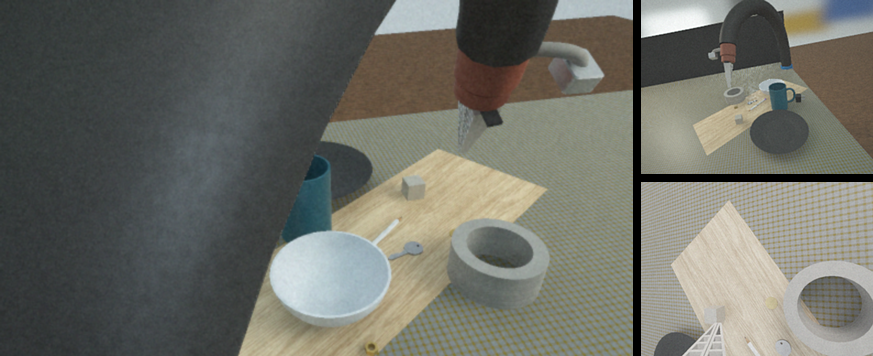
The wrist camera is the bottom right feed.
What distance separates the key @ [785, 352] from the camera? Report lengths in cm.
23.6 cm

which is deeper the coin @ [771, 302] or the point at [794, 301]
The coin @ [771, 302]

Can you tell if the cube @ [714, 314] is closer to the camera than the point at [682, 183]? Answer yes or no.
Yes

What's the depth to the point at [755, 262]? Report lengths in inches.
10.3 in

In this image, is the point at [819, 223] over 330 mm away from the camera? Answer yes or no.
No

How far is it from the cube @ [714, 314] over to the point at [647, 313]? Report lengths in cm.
25.9 cm

